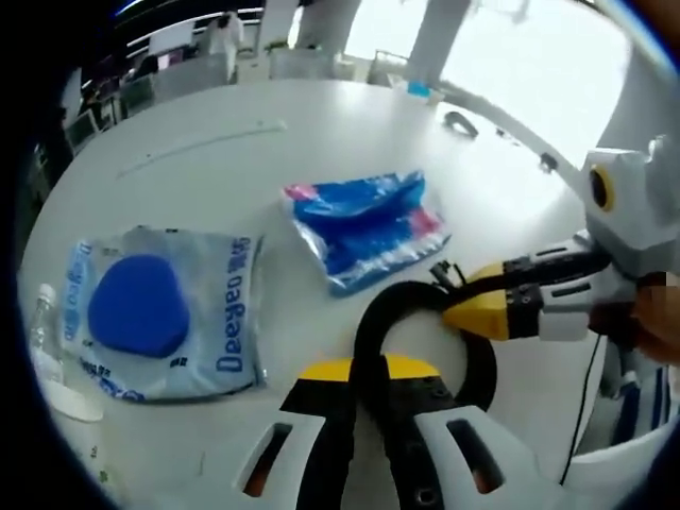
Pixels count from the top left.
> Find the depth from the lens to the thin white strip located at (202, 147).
roughly 22.9 cm
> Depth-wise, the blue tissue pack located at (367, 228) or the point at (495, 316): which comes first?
the point at (495, 316)
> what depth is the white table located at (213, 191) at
roughly 18.1 cm
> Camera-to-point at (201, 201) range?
roughly 17.1 cm
